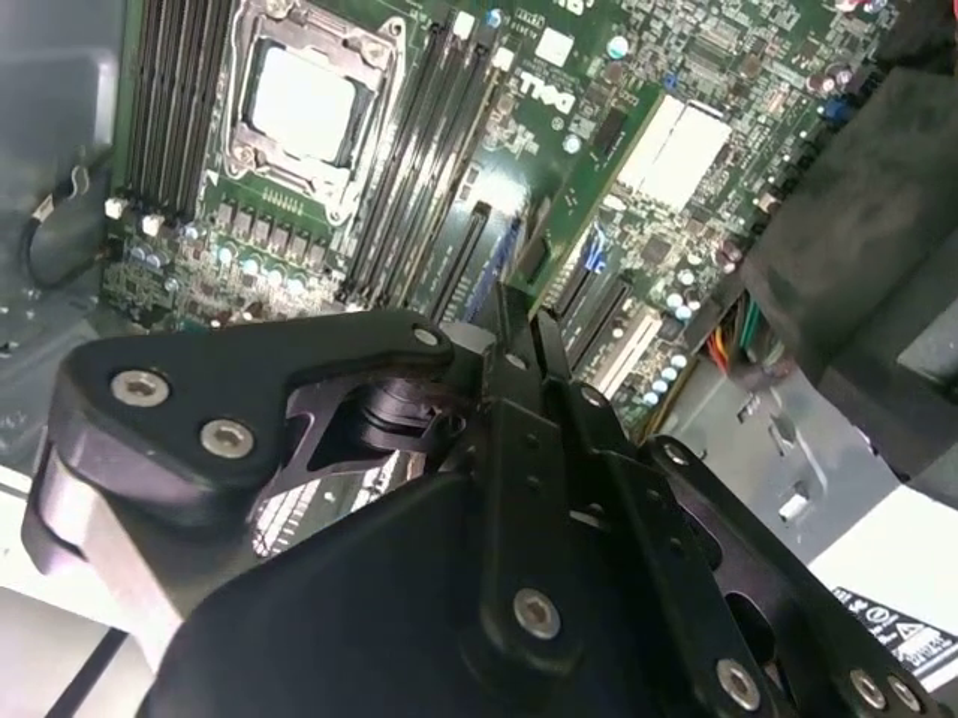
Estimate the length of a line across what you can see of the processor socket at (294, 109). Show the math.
True span ≈ 7.9 cm
Opposite edges: (226, 99), (387, 123)
Apparent span = √((387 - 226)² + (123 - 99)²) = 163 px
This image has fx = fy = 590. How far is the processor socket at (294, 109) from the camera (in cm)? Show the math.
Depth = focal length × true span / apparent span = 590 × 7.9 / 163 = 28.6 cm
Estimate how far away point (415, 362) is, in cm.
11.1
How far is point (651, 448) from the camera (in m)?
0.119
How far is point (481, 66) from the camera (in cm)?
26.1
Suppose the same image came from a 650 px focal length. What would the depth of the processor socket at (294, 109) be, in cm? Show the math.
Depth = focal length × true span / apparent span = 650 × 7.9 / 163 = 31.5 cm
